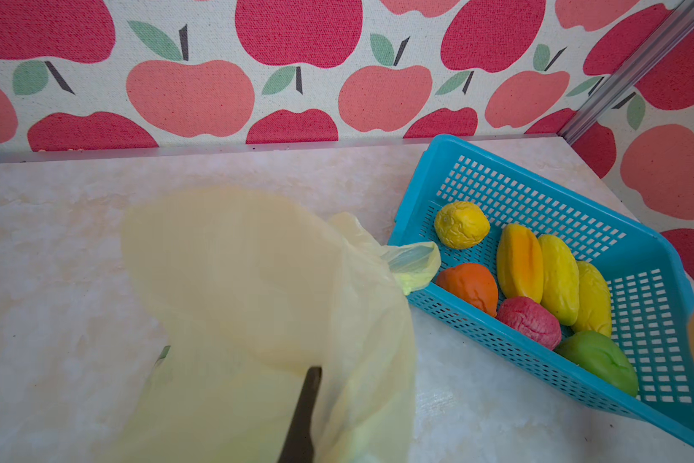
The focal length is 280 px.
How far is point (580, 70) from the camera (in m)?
0.593
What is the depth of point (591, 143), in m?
0.693
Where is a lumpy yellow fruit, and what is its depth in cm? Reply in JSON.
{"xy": [461, 222], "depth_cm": 41.5}
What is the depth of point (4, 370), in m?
0.292
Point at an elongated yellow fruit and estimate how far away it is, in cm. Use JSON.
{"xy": [520, 262], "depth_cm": 41.1}
